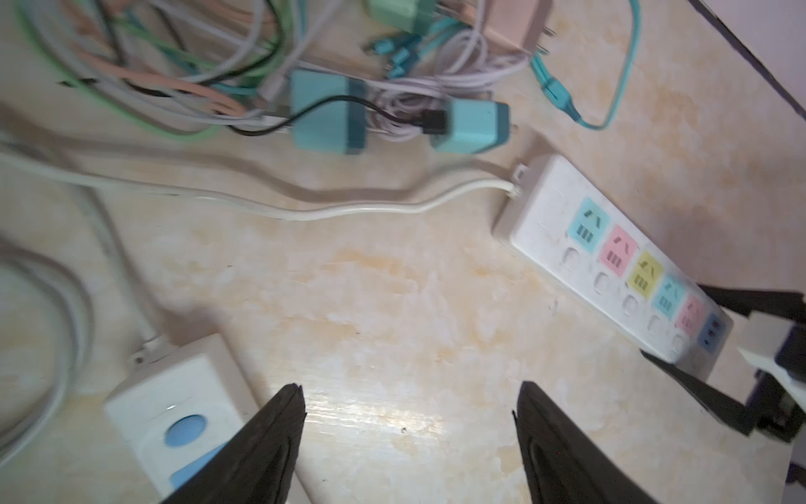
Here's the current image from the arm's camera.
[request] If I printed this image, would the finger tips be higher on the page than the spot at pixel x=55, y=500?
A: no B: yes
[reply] B
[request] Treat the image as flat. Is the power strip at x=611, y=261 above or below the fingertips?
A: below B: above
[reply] B
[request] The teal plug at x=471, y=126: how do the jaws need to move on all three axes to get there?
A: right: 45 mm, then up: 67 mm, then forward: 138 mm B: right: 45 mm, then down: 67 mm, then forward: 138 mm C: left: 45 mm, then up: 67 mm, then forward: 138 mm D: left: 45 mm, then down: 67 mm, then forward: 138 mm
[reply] A
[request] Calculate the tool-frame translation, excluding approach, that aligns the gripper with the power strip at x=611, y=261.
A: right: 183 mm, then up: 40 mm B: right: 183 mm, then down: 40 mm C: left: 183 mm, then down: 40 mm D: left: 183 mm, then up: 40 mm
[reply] B
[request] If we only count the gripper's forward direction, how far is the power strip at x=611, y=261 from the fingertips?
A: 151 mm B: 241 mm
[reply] A
